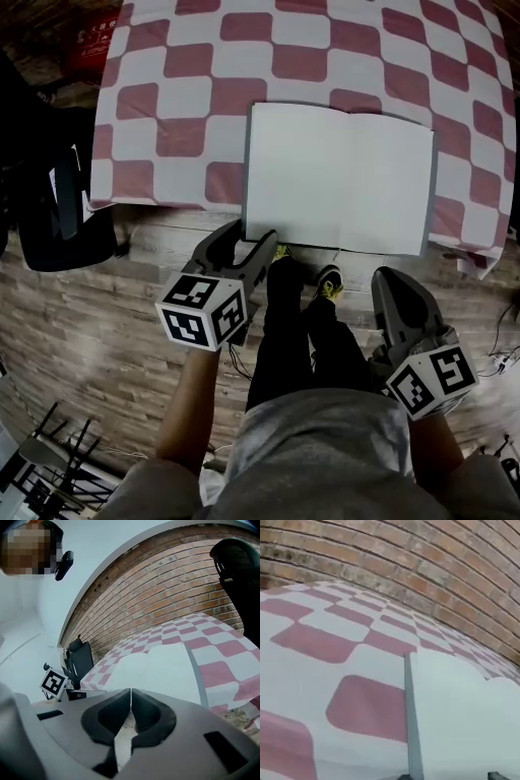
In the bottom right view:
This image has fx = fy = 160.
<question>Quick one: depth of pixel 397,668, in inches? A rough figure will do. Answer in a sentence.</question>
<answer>In this image, the depth of pixel 397,668 is roughly 8 inches.</answer>
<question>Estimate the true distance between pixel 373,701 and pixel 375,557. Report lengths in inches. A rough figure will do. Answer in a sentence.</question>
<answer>Pixel 375,557 lies at a distance from pixel 373,701 of about 24 inches.</answer>
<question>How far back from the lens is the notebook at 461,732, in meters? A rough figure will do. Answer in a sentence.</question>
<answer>The notebook at 461,732 lies at roughly 0.10 meters from the camera.</answer>
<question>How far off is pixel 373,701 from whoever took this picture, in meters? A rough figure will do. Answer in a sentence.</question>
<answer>Relative to the camera, pixel 373,701 sits at a depth of 0.13 meters.</answer>
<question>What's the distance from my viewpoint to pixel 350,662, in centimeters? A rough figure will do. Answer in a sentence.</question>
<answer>In camera coordinates, pixel 350,662 has a depth of 18 centimeters.</answer>
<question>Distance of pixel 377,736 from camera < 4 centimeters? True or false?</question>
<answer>False.</answer>
